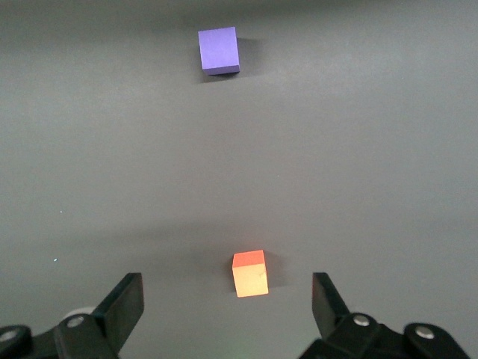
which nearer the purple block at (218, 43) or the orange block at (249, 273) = purple block
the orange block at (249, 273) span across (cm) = 6.3
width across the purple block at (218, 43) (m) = 0.063
